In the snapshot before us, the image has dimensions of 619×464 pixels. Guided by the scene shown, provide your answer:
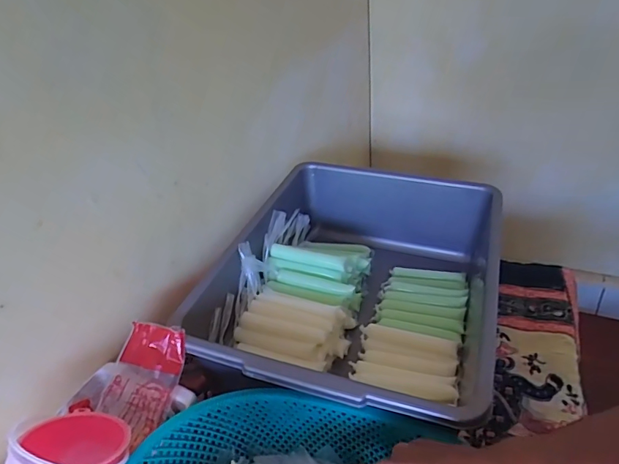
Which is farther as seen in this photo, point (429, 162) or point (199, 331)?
point (429, 162)

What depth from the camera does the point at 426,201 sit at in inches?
26.23

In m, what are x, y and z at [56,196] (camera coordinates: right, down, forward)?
(-0.212, -0.030, 0.378)

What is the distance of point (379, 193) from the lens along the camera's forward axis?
0.684m

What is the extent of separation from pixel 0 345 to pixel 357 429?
0.301m

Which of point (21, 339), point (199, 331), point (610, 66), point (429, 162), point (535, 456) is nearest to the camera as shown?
point (535, 456)

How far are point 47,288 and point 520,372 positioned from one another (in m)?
0.491

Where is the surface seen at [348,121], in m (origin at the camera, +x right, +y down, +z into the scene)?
(0.093, -0.263, 1.077)

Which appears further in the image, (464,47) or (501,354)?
(464,47)

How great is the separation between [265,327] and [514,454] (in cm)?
28.5

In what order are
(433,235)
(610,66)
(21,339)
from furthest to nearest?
(610,66) → (433,235) → (21,339)

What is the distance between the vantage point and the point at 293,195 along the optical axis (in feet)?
2.332

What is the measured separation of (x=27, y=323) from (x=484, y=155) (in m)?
0.948

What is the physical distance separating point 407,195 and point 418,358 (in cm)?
25.8

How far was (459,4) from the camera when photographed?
708mm

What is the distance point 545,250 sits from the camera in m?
1.092

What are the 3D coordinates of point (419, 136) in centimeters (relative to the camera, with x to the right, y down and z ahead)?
(26.0, -22.5, 106.3)

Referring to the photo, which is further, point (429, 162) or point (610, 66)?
point (429, 162)

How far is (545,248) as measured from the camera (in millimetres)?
1089

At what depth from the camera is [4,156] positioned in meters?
0.334

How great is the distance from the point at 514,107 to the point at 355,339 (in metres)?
0.632

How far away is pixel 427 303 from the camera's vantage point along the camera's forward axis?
22.75 inches

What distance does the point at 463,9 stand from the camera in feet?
2.353
